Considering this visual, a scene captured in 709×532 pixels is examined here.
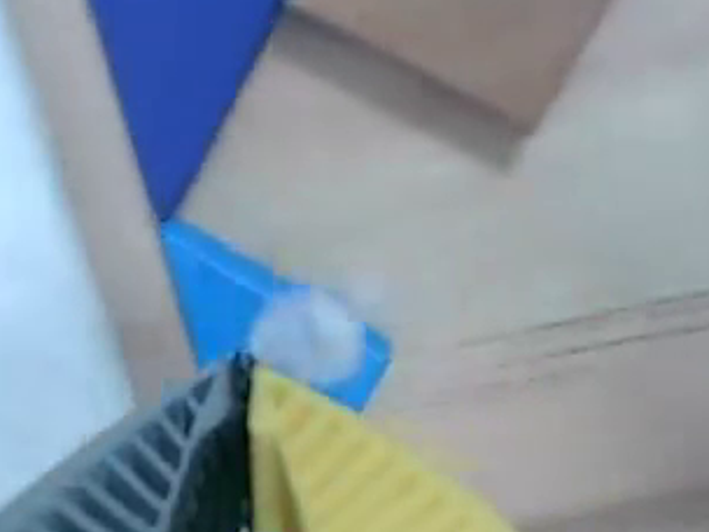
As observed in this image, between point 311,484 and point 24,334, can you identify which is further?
point 24,334

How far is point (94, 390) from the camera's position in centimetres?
14.8

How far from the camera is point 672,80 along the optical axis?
0.132 meters

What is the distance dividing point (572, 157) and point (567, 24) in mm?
17

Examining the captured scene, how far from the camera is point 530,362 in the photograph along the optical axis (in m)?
0.141

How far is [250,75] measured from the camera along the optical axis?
0.136 m

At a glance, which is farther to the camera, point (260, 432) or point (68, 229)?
point (68, 229)

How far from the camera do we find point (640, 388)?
0.462ft

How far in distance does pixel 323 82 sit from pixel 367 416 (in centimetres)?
4.6

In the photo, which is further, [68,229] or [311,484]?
[68,229]

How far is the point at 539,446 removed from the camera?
0.471 ft

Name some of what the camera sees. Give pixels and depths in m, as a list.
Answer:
- wood-coloured triangle (488, 36): 0.129 m

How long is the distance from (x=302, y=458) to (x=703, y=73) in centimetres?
6.9

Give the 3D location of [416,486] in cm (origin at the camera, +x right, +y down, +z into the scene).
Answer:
(0.6, 2.1, 10.4)

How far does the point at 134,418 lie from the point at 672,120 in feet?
0.247

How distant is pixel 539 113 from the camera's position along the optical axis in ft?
0.431

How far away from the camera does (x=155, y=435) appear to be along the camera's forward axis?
113 mm

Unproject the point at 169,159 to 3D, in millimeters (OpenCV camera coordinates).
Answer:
(-24, -14, 133)
